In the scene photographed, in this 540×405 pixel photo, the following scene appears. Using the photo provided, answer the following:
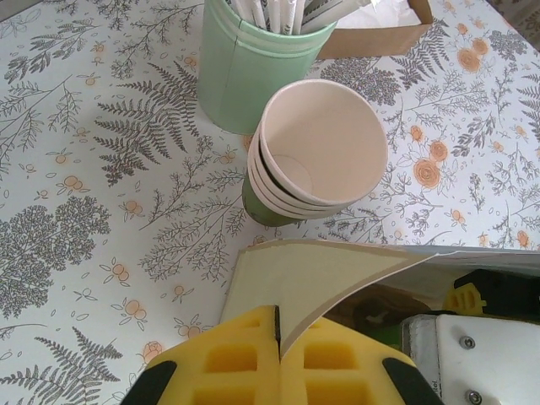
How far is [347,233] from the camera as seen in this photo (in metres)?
0.374

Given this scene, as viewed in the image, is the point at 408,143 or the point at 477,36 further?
the point at 477,36

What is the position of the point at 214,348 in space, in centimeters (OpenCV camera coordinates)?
(-1.2, 3.1, 7.0)

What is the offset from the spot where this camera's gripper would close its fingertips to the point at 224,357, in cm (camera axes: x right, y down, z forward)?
(-1.2, 0.0, -2.2)

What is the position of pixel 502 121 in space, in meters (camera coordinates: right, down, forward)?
(0.341, -0.122, 0.484)

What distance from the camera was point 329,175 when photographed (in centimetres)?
28.7

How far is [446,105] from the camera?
18.22 inches

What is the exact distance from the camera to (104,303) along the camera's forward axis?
295 millimetres

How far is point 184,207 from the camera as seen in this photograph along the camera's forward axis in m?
0.334

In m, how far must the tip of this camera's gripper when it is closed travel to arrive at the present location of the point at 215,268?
0.243

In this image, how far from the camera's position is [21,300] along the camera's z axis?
0.279 m

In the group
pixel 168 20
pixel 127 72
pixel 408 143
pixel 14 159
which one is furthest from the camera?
pixel 408 143

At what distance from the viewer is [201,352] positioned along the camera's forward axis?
67 mm

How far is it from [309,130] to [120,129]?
0.653ft

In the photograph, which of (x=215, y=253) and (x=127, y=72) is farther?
(x=127, y=72)

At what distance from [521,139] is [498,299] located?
0.409 meters

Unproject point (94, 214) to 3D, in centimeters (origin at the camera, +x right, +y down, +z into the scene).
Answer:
(-17.0, 1.1, 31.1)

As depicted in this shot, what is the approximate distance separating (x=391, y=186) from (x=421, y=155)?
0.068m

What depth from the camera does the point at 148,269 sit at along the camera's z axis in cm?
31.1

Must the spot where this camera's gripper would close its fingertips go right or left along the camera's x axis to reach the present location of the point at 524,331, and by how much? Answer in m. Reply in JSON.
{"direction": "right", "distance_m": 0.102}

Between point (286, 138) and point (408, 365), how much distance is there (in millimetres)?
238

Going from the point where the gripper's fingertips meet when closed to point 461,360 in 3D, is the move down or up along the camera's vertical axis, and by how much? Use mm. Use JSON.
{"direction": "down", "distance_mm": 31}

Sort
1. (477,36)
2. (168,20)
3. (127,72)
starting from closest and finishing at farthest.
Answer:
(127,72) → (168,20) → (477,36)

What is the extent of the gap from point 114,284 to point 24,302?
2.83 inches

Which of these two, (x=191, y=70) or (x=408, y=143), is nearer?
(x=191, y=70)

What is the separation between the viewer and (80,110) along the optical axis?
33.1 centimetres

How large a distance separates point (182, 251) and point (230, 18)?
8.22 inches
